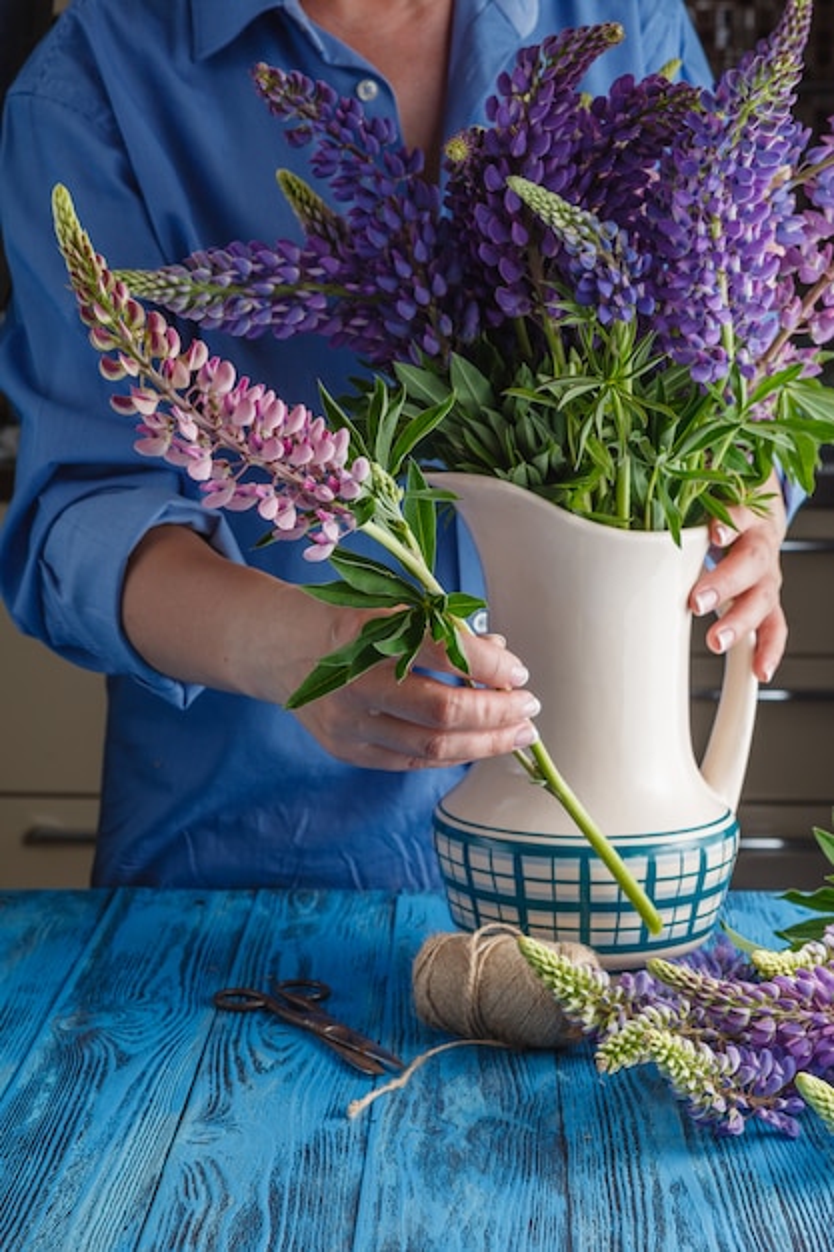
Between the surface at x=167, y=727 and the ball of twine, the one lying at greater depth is the surface at x=167, y=727.
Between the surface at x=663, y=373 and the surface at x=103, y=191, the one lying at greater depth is the surface at x=103, y=191.
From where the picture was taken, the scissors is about one hundred thirty centimetres away.
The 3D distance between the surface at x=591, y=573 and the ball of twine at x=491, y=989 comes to twenty-two centimetres.
